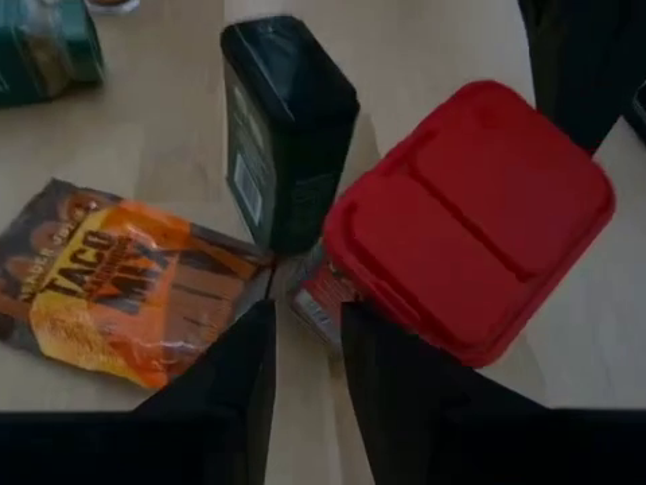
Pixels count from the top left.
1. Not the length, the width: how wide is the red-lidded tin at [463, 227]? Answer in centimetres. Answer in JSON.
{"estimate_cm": 4.6}
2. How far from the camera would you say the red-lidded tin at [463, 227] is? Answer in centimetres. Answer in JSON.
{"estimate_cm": 9.6}
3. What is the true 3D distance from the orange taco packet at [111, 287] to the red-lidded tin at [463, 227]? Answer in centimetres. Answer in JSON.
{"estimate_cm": 13.2}
